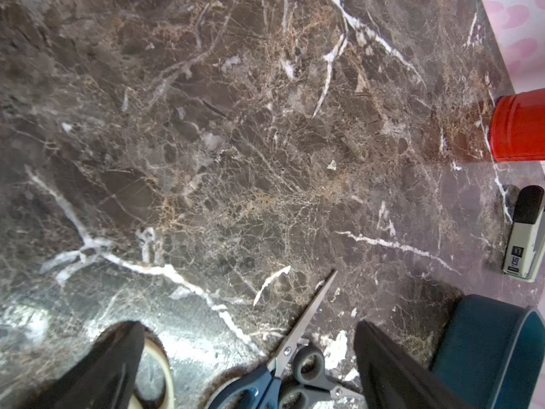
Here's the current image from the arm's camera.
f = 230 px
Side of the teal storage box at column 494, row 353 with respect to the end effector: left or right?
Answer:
right
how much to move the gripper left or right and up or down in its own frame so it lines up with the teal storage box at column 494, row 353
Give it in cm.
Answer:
29.5 centimeters right, 18.4 centimeters down
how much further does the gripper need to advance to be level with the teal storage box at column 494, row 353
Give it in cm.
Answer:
about 10.5 centimeters
